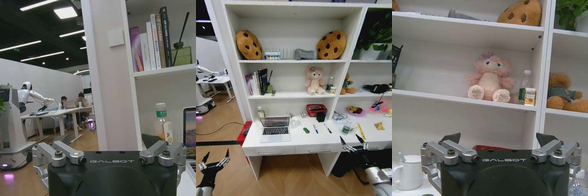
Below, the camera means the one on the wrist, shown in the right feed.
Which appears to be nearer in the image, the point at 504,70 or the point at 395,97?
the point at 504,70

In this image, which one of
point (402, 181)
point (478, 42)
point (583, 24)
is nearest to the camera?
point (402, 181)

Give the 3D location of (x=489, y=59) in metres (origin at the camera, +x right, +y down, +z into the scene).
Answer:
(-0.001, -0.193, 0.809)

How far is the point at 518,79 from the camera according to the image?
2.978 feet

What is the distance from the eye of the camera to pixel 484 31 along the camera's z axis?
2.465 ft

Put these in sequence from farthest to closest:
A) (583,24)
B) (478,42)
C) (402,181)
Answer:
(478,42)
(583,24)
(402,181)

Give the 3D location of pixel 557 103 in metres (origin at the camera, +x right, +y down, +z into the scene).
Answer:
(0.282, 0.021, 0.667)

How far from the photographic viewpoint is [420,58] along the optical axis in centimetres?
93.6

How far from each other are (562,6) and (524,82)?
16.40 inches

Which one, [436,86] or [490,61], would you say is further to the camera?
[436,86]

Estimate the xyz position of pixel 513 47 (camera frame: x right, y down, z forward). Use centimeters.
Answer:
(13.3, -27.9, 89.0)

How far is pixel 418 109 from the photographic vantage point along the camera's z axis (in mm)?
906

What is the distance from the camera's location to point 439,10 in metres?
0.946

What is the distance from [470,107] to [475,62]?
24.6 cm

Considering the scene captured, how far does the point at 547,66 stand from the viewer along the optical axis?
674mm

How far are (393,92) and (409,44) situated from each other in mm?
400

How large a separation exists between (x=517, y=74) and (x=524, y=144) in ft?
1.267

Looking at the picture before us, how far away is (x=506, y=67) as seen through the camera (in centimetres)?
83.2

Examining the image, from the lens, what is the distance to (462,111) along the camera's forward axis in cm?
89.9

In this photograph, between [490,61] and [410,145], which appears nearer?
[490,61]

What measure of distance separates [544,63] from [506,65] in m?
0.218

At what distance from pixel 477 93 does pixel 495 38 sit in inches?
12.48

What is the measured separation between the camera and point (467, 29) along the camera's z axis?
74.9cm
